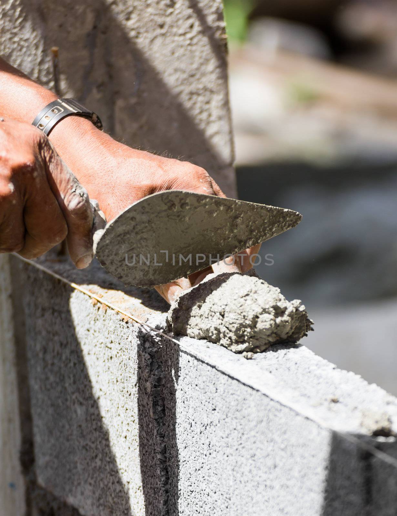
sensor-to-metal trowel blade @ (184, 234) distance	77 cm
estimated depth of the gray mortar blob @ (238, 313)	76 cm
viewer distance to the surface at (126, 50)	112 cm
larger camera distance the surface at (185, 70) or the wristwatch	the surface at (185, 70)
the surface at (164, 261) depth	79 cm
